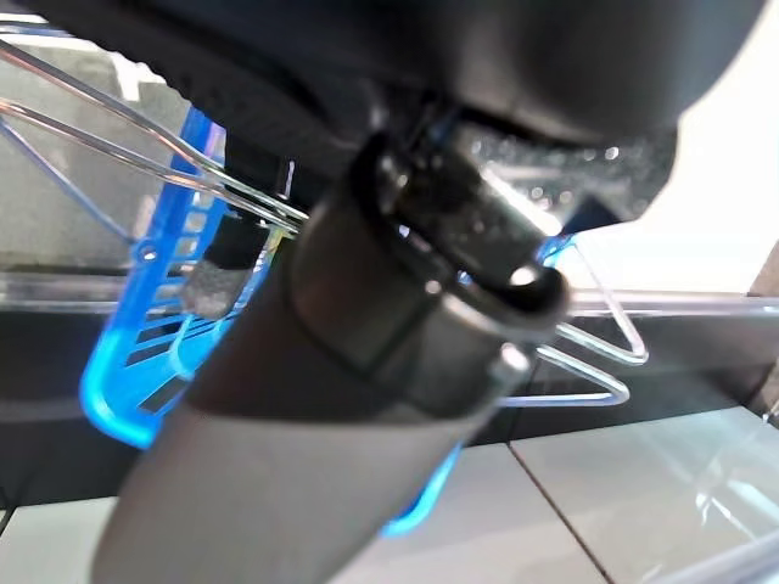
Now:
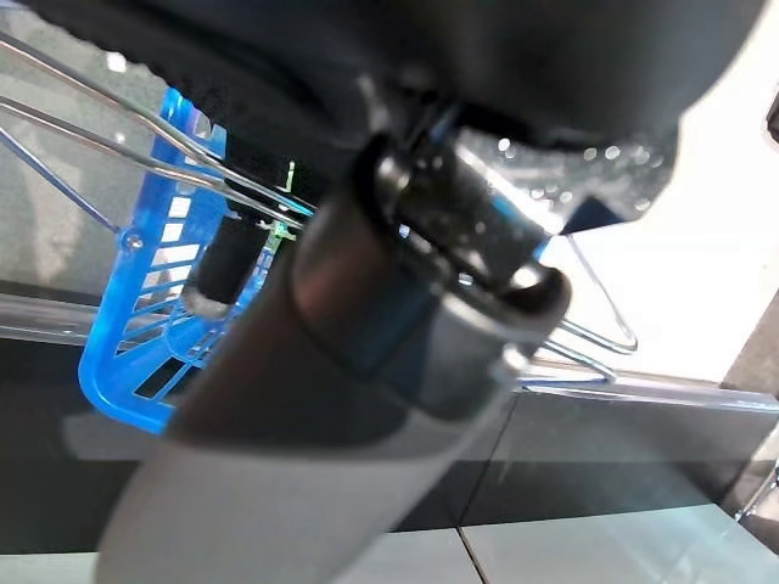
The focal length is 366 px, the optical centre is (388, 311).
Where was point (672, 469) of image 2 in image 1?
[699, 377]
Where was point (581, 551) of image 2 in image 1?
[619, 455]
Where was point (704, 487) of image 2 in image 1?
[731, 392]
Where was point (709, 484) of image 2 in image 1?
[735, 389]
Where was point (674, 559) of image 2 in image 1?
[706, 460]
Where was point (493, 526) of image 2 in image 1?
[537, 440]
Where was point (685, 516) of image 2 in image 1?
[715, 420]
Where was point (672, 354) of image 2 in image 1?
[696, 271]
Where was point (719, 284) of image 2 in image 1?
[740, 196]
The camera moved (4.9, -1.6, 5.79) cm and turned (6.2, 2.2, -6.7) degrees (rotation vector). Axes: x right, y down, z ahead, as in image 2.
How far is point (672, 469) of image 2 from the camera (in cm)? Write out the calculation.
In image 1: (699, 377)
Lens distortion: small
Without the rotation = (699, 377) rotated by (-6.2, -2.2, 6.7) degrees = (673, 452)
Shift in y = 452 − 469 = -17 px
Pixels from centre = 452 − 311 = 141 px
Depth = (focal length × move down − pixels from centre × move ahead) / shift = (366 × (-1.6) − 141 × 5.79) / (-17) = (-585.6 − 816.39) / (-17) = -1401.99 / (-17) = 82.5 cm
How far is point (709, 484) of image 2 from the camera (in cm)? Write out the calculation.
In image 1: (735, 389)
Lens distortion: small
Without the rotation = (735, 389) rotated by (-6.2, -2.2, 6.7) degrees = (707, 468)
Shift in y = 468 − 484 = -16 px
Pixels from centre = 468 − 311 = 157 px
Depth = (focal length × move down − pixels from centre × move ahead) / shift = (366 × (-1.6) − 157 × 5.79) / (-16) = (-585.6 − 909.03) / (-16) = -1494.63 / (-16) = 93.4 cm
